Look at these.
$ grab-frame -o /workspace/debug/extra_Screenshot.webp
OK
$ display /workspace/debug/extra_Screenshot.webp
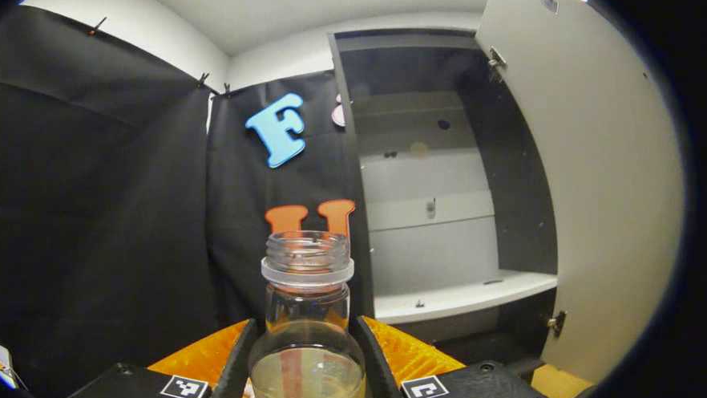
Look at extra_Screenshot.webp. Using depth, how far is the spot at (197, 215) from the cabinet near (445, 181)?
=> 31.9 inches.
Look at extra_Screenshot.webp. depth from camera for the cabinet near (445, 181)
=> 24.5 inches.
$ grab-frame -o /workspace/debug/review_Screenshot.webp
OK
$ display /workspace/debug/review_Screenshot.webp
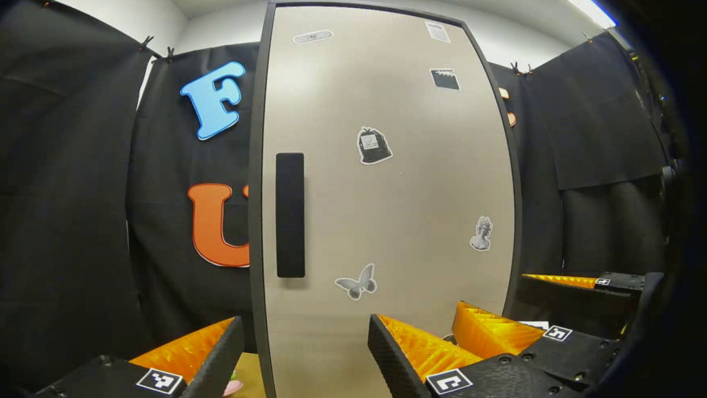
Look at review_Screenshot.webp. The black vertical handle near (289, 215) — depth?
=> 9.7 inches.
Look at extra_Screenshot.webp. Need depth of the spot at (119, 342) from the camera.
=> 14.8 inches.
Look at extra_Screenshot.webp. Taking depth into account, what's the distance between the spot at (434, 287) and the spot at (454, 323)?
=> 5.1 inches.
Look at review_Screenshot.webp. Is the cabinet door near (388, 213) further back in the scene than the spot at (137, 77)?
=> No.
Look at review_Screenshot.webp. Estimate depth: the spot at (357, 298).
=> 10.8 inches.
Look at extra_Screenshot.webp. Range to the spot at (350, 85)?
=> 24.6 inches.
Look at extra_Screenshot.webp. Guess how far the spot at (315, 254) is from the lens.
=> 3.8 inches.
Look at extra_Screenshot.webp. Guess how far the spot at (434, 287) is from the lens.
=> 22.2 inches.
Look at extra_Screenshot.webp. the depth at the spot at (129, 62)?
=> 20.5 inches.
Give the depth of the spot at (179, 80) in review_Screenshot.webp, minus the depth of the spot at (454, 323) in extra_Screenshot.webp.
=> 7.8 inches.
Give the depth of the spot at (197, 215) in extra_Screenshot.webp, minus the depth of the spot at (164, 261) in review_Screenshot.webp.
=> 5.6 inches.
